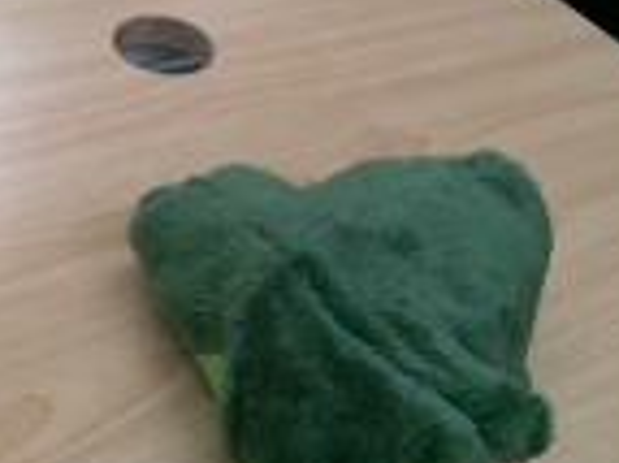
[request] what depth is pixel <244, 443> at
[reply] About 27.2 cm.
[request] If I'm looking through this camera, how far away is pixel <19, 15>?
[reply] 42.9 cm.
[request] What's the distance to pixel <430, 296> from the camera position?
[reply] Its depth is about 26.6 cm.
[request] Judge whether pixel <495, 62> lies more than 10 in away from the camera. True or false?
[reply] True
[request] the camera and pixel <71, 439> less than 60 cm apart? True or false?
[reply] True
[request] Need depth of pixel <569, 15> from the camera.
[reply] Estimated at 55.6 cm.
